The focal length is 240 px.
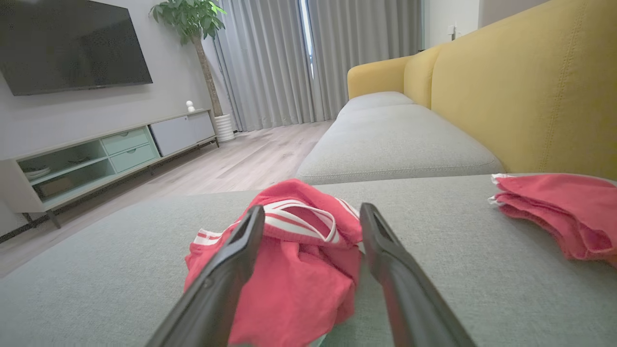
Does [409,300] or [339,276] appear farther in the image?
[339,276]

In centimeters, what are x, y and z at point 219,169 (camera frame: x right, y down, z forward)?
(-81.3, -20.8, 216.7)

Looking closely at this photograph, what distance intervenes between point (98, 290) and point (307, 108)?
3.784 m

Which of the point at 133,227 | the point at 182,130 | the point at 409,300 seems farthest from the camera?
the point at 182,130

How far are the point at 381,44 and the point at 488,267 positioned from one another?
12.185ft

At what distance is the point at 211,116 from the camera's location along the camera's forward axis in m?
3.041

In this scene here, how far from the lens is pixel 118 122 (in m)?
2.266

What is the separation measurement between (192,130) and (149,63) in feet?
2.817

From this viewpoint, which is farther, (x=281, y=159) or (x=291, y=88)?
(x=291, y=88)

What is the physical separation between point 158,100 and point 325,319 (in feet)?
10.750

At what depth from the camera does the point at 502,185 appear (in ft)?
0.874

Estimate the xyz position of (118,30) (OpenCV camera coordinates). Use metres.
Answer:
(-1.811, -1.554, 2.170)

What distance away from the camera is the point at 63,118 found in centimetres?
183.2

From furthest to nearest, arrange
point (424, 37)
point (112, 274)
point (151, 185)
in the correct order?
point (424, 37) > point (151, 185) > point (112, 274)

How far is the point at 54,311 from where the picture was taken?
0.280 meters

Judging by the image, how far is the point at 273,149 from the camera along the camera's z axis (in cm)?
251.8

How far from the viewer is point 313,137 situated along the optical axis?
273.2 centimetres

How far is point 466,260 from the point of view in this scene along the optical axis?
23.8 cm

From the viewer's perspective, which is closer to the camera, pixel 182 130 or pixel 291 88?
pixel 182 130

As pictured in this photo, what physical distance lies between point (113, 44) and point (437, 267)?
10.126ft

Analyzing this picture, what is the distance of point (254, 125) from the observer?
408.4 cm

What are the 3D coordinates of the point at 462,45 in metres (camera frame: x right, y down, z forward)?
(0.630, -0.601, 0.943)

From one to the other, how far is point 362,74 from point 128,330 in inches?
114.06
